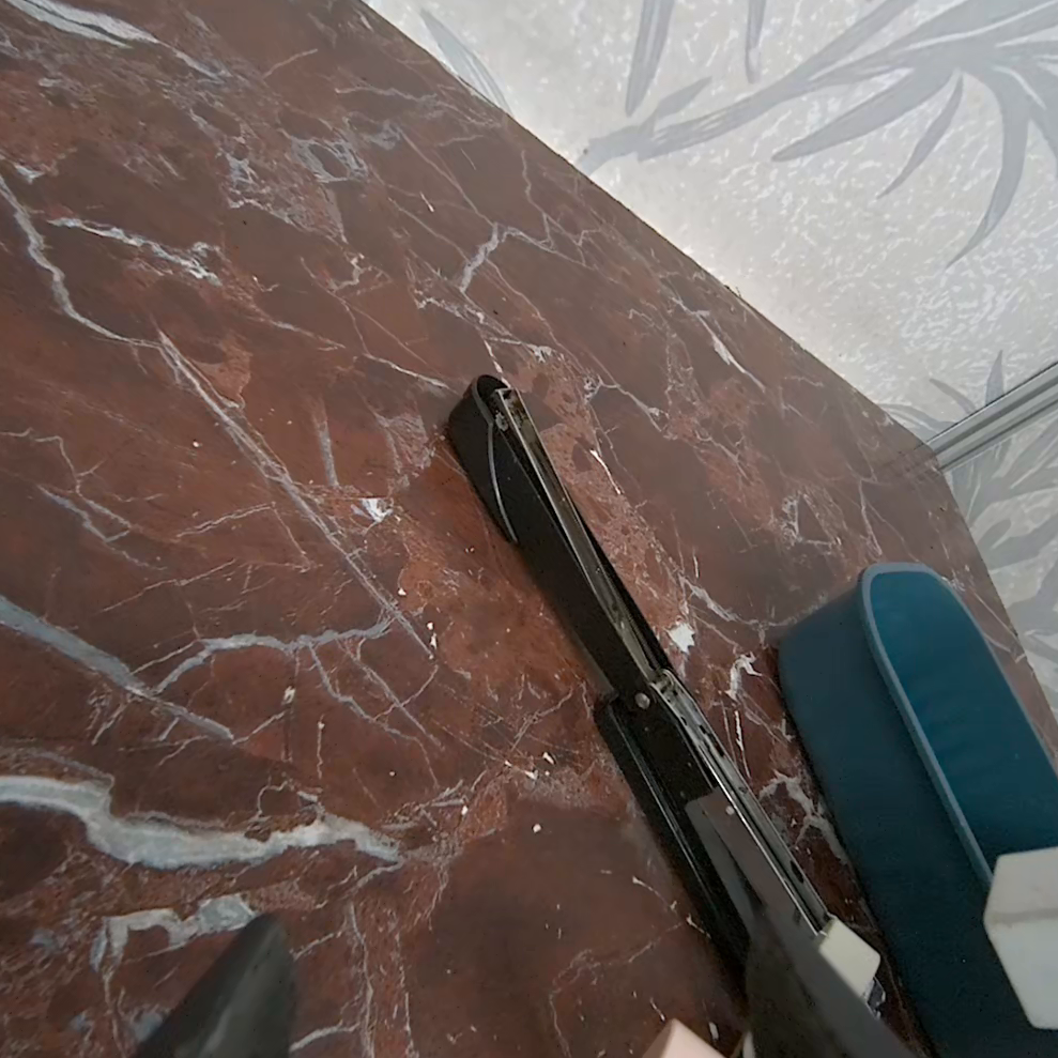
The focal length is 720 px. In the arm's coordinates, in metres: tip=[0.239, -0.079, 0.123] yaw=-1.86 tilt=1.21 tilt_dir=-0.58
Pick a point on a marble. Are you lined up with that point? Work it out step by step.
Marble: pixel (26, 257)
Spot straight below the gripper: (202, 1035)
Offset right in the picture ~ -0.107 m
Offset up in the picture ~ 0.191 m
Picture right, in the arm's axes = (cos(yaw), sin(yaw)) = (cos(-1.86), sin(-1.86)) = (-0.285, -0.958)
Picture up, in the arm's axes = (-sin(yaw), cos(yaw)) = (0.958, -0.285)
Move = offset right * picture right + offset up * picture up = -0.107 * (-0.285, -0.958) + 0.191 * (0.958, -0.285) = (0.213, 0.048) m
Goal = tip + move = (0.239, -0.079) + (0.213, 0.048) = (0.452, -0.031) m
Distance to move = sqrt(0.213**2 + 0.048**2) = 0.218 m
Lined up (within 0.02 m)? 0.218 >= 0.02, so no
